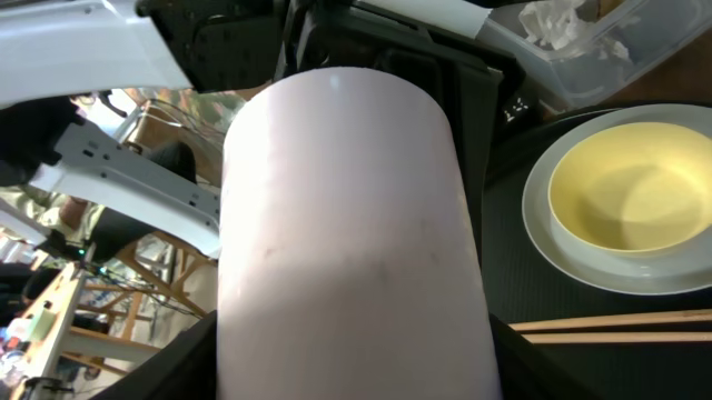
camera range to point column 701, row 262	279 millimeters
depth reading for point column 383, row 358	66 millimeters
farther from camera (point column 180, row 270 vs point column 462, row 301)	point column 180, row 270
